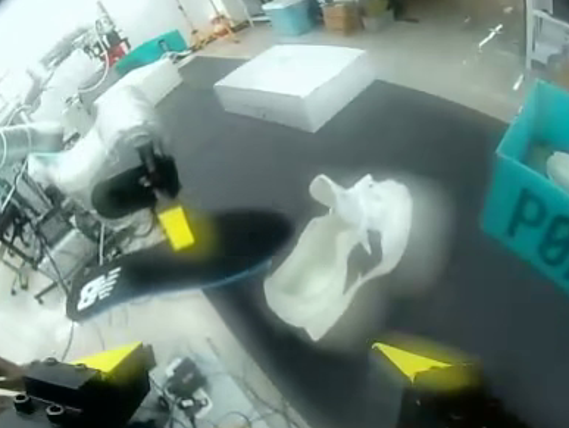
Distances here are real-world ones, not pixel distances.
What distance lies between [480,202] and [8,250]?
11.834ft

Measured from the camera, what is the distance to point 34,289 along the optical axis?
2.006 meters

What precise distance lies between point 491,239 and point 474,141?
24.5 cm

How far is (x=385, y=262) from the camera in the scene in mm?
433

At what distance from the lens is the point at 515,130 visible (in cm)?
36.0

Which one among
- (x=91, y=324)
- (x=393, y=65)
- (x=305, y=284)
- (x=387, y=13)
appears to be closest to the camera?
(x=305, y=284)

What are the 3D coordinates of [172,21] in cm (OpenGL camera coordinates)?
(-164.4, 300.6, -389.7)

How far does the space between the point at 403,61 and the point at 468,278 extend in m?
2.611

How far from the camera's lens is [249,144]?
781mm

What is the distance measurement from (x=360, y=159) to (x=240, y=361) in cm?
92.5

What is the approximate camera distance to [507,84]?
1827 millimetres

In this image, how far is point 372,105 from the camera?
736 millimetres

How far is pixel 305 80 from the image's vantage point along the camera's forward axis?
0.715 m

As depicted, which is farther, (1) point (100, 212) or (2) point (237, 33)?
(2) point (237, 33)

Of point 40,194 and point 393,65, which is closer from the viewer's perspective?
point 40,194

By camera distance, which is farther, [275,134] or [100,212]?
[275,134]

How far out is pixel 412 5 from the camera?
3.391 meters

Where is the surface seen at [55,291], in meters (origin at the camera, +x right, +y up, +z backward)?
(-1.778, -0.584, -1.881)

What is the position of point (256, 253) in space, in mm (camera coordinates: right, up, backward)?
(-27, -39, -302)

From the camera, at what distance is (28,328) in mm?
1728

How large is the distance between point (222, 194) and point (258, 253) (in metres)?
0.408

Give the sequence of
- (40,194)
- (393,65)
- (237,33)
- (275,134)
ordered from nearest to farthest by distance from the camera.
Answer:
(275,134)
(40,194)
(393,65)
(237,33)

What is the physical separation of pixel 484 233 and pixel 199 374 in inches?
42.40
